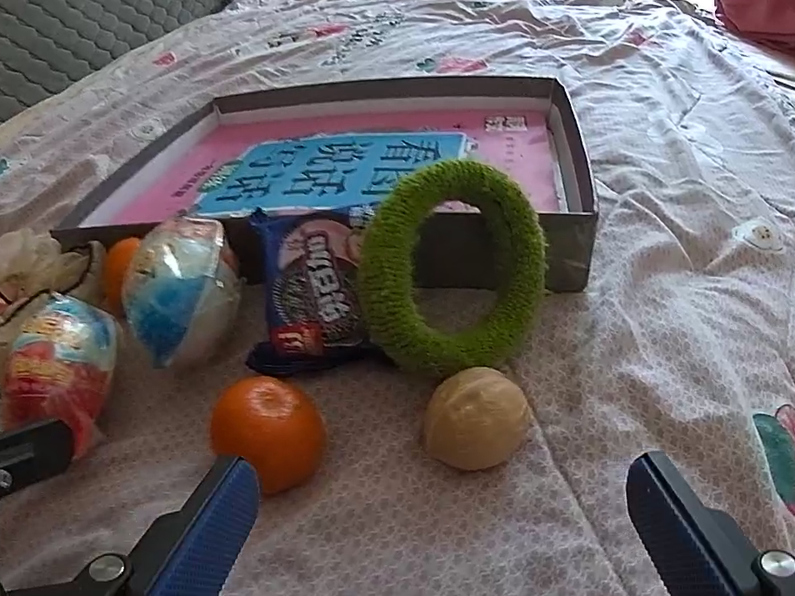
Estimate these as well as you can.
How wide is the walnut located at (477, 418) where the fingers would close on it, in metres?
I'd put it at 0.033 metres.

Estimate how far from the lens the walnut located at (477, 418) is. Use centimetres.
15.5 centimetres.

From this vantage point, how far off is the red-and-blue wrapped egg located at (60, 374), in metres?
I'd say 0.154 metres.

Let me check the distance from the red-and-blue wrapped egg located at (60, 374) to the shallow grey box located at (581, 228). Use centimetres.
Roughly 21.7 centimetres.

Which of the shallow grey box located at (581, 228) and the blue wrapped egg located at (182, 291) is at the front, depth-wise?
The blue wrapped egg sits closer.

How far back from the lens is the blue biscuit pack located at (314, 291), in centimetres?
Roughly 18.9 centimetres from the viewpoint.

